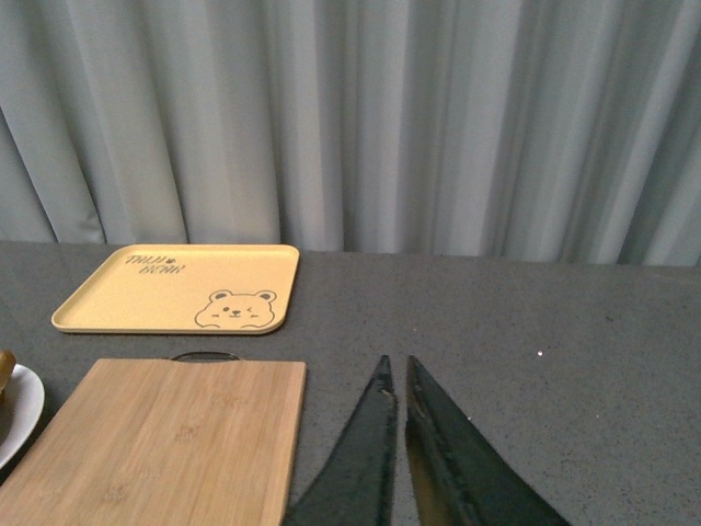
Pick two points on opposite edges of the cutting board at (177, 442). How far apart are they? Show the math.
Real size ≈ 23.9 cm
Edges: (36, 442), (295, 442)
Size in pixels = 295 - 36 = 259 px
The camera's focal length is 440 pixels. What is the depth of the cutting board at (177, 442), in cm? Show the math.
Depth = focal length * real size / size in pixels = 440 * 23.9 / 259 = 40.6 cm
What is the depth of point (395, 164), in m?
0.680
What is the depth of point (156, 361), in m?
0.490
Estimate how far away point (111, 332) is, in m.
0.559
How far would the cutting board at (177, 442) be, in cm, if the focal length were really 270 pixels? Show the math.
Depth = focal length * real size / size in pixels = 270 * 23.9 / 259 = 24.9 cm
